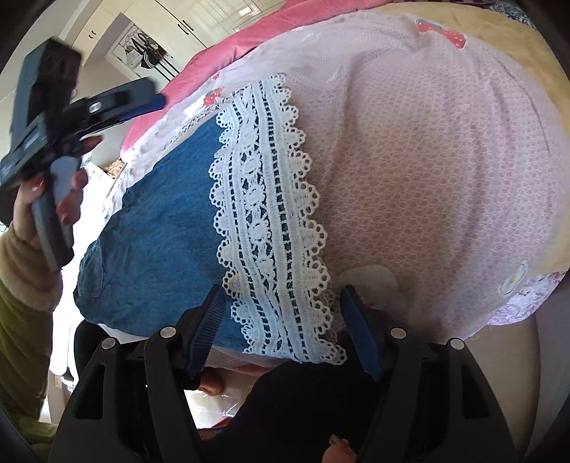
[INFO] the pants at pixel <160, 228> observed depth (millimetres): 196
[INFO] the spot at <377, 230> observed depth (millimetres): 105
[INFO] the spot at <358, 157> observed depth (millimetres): 112
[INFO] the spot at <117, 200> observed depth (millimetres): 537
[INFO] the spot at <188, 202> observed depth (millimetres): 178
